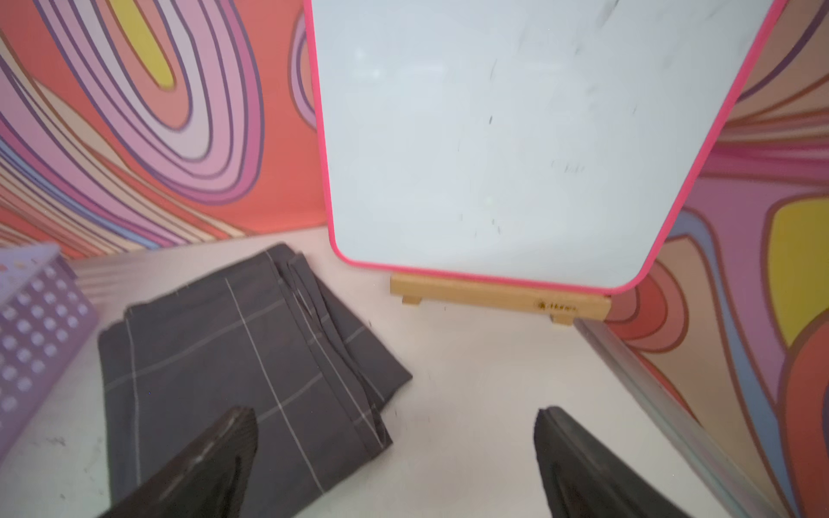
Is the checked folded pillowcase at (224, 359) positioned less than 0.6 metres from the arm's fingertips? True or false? true
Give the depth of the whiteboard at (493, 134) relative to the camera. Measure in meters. roughly 0.220 metres
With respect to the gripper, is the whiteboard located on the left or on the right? right
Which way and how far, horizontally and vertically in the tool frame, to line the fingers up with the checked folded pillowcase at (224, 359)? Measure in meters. left: 0.165 metres, then down: 0.107 metres
